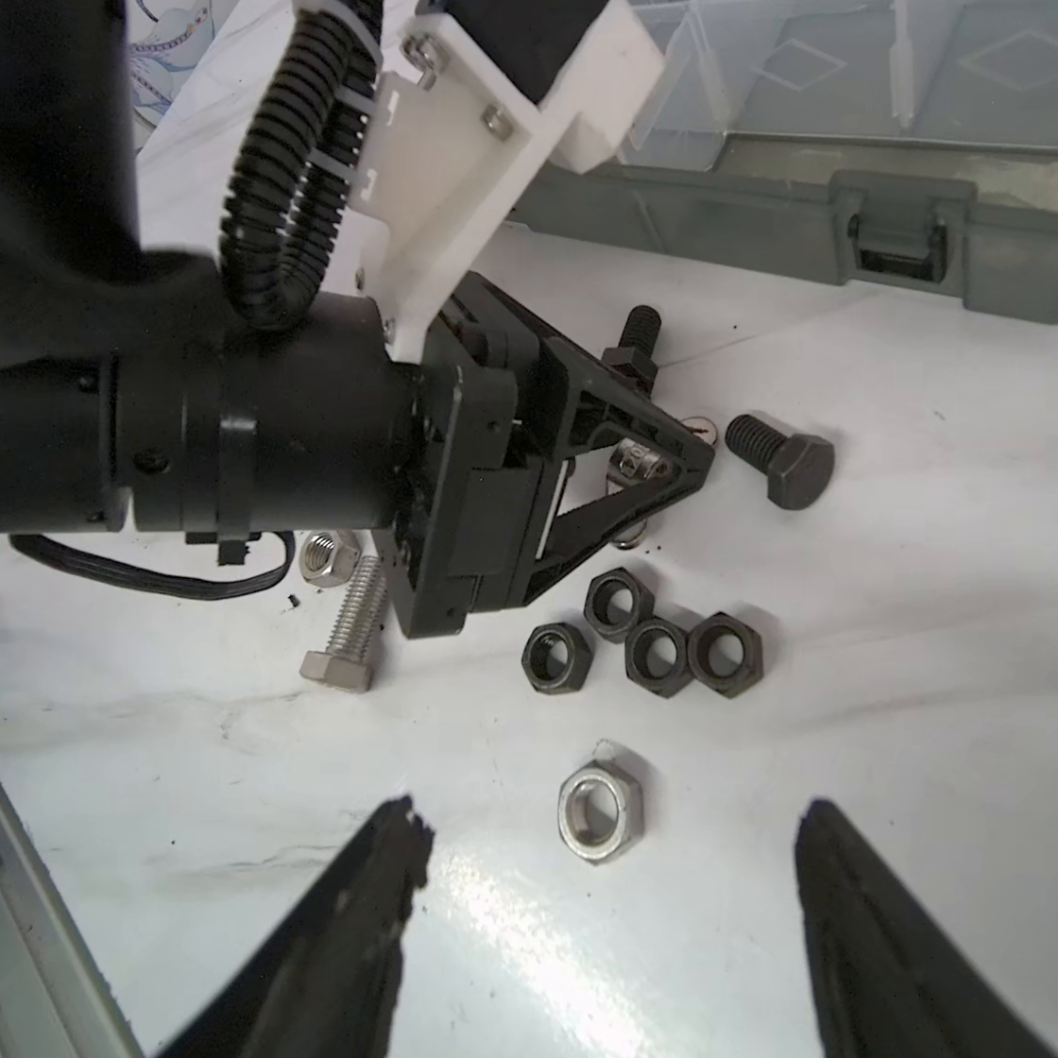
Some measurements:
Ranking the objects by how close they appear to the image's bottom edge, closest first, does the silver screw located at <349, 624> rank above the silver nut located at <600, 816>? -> no
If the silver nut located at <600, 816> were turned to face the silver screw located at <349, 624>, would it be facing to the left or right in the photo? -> left
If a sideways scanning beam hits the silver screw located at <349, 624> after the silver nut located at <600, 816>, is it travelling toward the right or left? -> left
